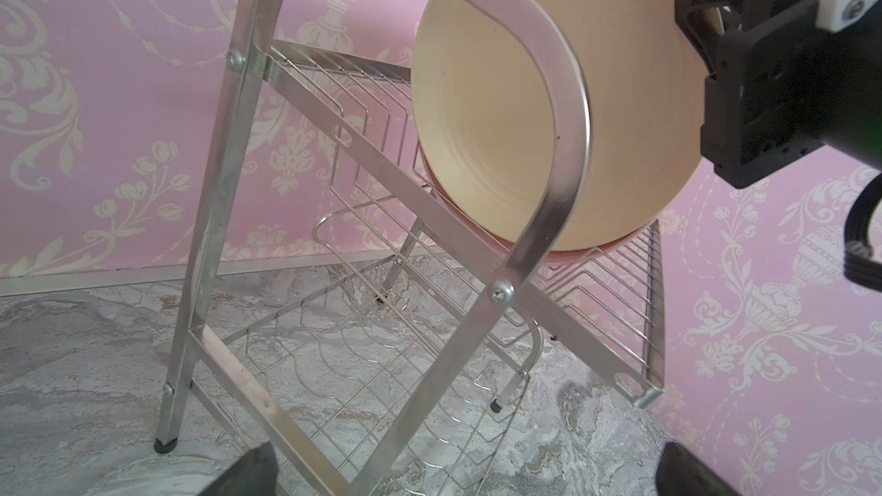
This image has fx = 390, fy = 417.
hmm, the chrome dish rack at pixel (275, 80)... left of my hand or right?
Left, judging by the image.

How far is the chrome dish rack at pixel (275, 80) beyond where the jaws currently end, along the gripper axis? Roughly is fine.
Estimated 14 centimeters.

